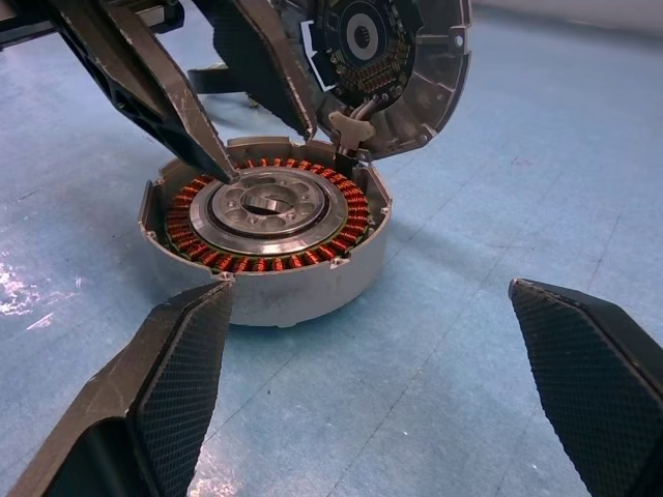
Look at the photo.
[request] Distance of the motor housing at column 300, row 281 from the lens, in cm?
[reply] 12.9 cm
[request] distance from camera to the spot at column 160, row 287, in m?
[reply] 0.170 m
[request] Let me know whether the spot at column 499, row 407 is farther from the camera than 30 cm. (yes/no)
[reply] No
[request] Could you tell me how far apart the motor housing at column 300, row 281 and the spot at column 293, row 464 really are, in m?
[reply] 0.054 m
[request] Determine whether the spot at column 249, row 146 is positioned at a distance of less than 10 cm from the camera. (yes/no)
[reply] No
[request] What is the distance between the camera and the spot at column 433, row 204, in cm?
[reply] 21.5 cm
